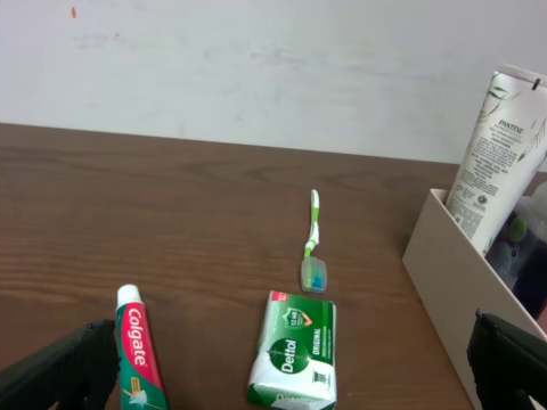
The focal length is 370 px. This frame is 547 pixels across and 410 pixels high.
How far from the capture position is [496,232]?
1.034 ft

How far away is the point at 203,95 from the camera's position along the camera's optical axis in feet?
1.879

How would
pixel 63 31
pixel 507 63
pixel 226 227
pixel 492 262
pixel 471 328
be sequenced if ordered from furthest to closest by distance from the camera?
pixel 507 63, pixel 63 31, pixel 226 227, pixel 492 262, pixel 471 328

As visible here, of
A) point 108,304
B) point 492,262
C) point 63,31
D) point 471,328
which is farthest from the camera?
point 63,31

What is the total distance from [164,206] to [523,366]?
16.11 inches

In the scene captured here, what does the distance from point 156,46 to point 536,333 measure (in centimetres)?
54.5

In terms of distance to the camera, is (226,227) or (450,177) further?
(450,177)

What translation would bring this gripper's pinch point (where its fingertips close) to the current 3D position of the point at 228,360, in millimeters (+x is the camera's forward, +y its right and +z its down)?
(180, -36, 82)

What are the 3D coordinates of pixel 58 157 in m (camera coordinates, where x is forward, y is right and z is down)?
(0.509, -0.291, -0.064)

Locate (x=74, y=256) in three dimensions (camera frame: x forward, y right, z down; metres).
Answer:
(0.351, -0.186, 0.049)

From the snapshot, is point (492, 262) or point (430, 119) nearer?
point (492, 262)

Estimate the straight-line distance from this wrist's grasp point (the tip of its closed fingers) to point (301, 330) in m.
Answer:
0.185

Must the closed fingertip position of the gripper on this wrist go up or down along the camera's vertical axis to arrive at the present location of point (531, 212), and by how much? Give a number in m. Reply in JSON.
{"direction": "up", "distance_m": 0.028}

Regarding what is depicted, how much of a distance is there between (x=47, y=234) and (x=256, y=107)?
0.344m

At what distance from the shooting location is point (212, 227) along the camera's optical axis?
16.32 inches

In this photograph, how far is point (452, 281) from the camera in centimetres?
29.0

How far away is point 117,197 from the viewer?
44.5 centimetres

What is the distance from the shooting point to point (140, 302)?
293 mm

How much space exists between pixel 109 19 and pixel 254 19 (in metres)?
0.197

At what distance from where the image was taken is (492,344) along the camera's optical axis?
83 millimetres

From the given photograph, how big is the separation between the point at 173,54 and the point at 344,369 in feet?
1.552

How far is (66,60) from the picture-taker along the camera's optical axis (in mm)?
536

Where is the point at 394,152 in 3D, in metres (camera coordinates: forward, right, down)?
(0.643, 0.213, -0.093)

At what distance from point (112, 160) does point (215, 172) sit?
0.144 meters

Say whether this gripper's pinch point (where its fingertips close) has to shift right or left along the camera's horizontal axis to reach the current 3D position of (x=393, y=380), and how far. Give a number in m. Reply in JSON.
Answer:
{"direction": "right", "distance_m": 0.088}

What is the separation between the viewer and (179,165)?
1.743 ft
